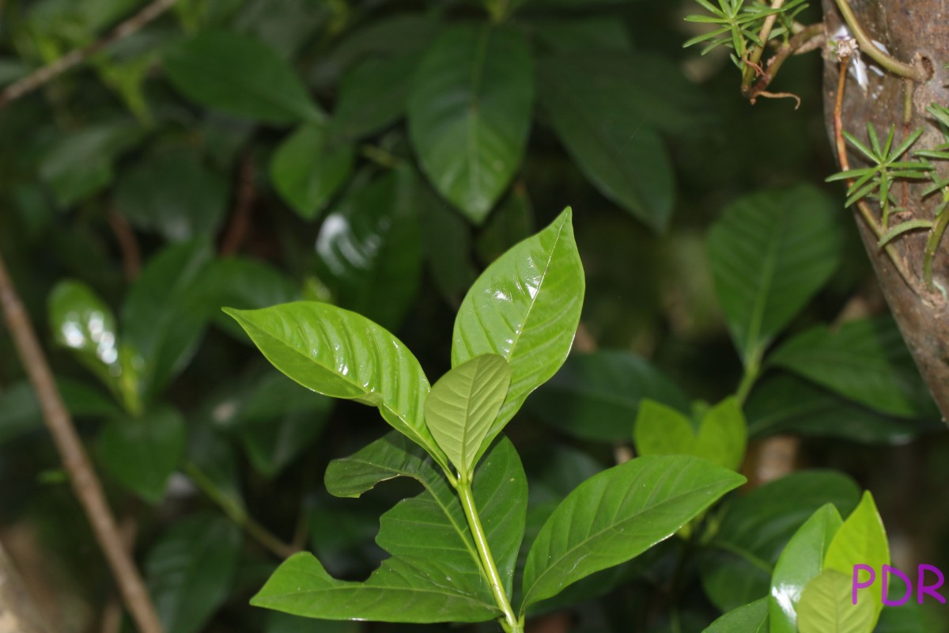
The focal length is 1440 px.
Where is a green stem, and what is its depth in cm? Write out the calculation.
Position in the image: (238, 513)
Endpoints: (184, 466), (289, 556)
Size in the image = sqrt((289 - 184)^2 + (556 - 466)^2) = 138 px
Actual size: about 7.2 cm
Distance from the camera = focal length * actual size / size in the image = 1440 * 7.2 / 138 = 75.1 cm
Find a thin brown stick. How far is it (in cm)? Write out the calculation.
Position in the image: (241, 209)
Endpoints: (231, 255), (248, 152)
Size in the image = sqrt((248 - 231)^2 + (255 - 152)^2) = 104 px
Actual size: about 6.3 cm
Distance from the camera = focal length * actual size / size in the image = 1440 * 6.3 / 104 = 87.2 cm
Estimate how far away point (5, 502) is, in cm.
87.8
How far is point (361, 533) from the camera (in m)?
0.686
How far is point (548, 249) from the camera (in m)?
0.423
